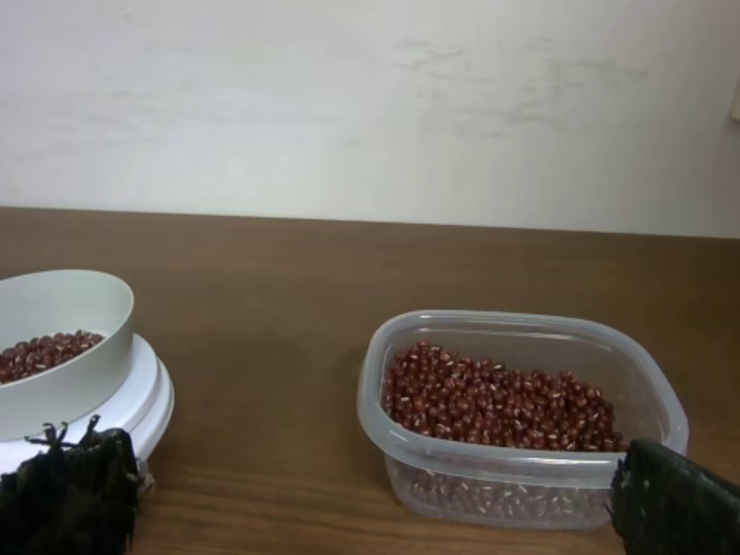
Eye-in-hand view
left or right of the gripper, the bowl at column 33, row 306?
Left
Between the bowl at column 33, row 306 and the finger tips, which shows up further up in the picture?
The bowl at column 33, row 306
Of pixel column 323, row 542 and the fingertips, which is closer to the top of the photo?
The fingertips
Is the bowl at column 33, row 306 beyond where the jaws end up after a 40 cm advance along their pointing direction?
No
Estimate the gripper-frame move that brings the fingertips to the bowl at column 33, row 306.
23.3 cm to the left, then 8.3 cm down, then 21.7 cm forward
